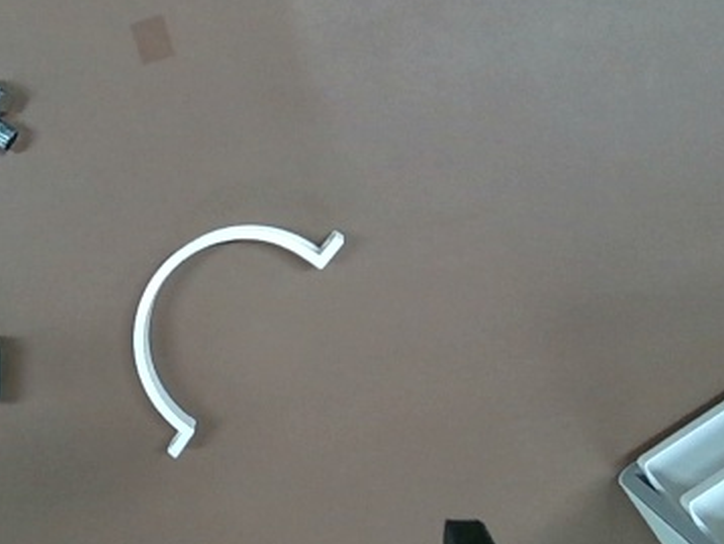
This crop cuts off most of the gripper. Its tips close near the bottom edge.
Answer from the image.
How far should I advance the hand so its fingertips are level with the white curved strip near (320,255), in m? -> ~0.391 m
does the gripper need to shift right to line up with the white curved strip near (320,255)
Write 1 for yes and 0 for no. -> 1
